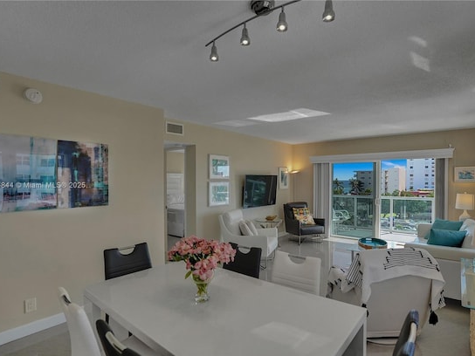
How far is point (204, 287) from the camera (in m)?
1.652
